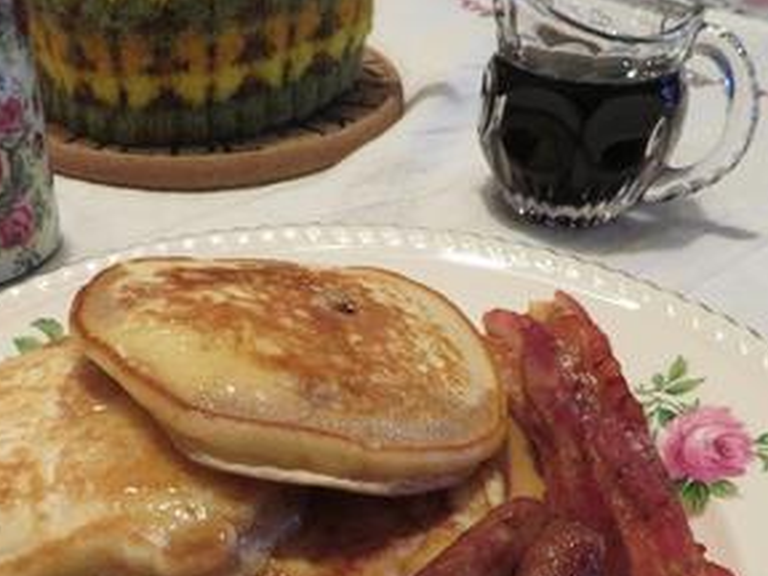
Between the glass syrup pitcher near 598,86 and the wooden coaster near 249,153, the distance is 0.13 metres.
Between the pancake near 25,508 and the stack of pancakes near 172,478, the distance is 0.03 metres.
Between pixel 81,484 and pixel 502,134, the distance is 0.25 metres.
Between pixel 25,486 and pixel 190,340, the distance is 0.05 metres.
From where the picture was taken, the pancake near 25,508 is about 0.38 metres away.
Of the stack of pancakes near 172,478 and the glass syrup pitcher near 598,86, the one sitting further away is the glass syrup pitcher.
